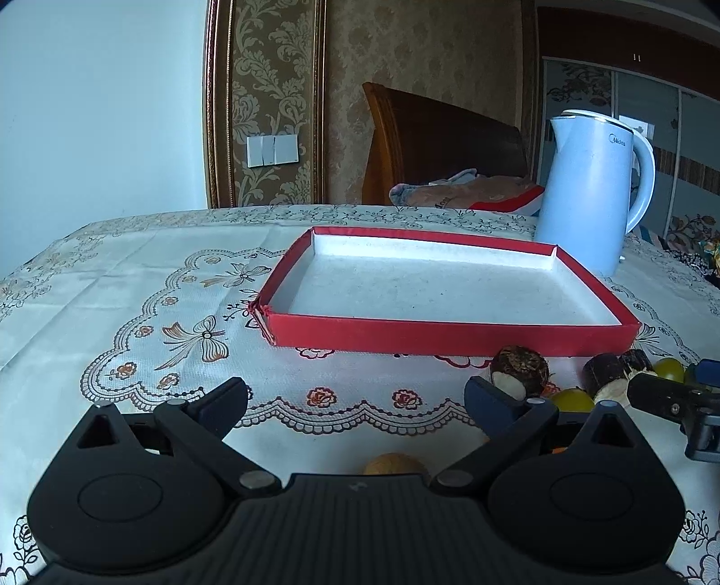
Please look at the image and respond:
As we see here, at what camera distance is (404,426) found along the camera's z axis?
18.5 centimetres

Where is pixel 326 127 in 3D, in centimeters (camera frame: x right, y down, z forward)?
(-10.3, -58.4, 103.7)

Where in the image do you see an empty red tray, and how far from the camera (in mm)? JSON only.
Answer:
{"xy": [450, 335], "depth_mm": 225}

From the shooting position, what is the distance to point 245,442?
0.17 m

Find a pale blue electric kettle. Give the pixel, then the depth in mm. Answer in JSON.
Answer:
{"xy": [590, 189], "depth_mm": 366}

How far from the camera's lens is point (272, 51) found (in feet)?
2.51

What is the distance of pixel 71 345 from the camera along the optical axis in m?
0.22

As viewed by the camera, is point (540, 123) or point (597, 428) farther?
point (540, 123)

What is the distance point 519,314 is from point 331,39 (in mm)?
1154

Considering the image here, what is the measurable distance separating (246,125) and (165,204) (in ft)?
1.03

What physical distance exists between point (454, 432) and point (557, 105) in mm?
3927

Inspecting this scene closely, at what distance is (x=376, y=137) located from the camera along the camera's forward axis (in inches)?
45.75

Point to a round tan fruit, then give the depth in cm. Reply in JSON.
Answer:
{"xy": [394, 464], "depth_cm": 13.6}

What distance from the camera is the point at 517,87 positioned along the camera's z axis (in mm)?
2139

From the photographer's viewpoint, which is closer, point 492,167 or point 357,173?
point 357,173

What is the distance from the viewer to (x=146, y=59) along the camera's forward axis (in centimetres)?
57.4

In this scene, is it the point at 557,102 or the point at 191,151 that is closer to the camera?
the point at 191,151

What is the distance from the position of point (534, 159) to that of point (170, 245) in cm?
367.2

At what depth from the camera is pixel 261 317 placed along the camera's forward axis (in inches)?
8.88

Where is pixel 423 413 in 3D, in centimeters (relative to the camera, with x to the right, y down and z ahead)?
(4.0, 6.9, 19.4)
